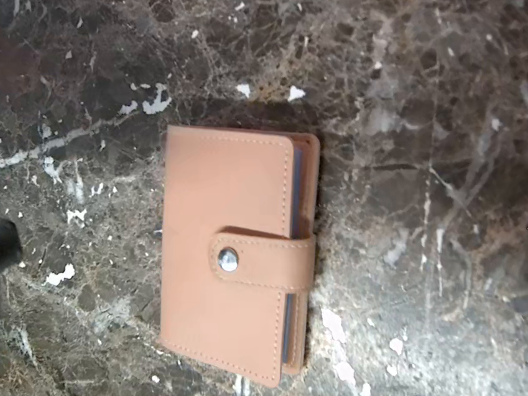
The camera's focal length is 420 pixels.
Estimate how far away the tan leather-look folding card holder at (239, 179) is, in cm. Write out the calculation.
Real size ≈ 10.5 cm
Opposite edges: (232, 372), (243, 130)
Size in pixels = sqrt((243 - 232)^2 + (372 - 130)^2) = 242 px
Depth = focal length * real size / size in pixels = 420 * 10.5 / 242 = 18.2 cm
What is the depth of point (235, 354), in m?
0.195
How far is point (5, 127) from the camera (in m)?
0.301
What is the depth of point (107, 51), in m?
0.248
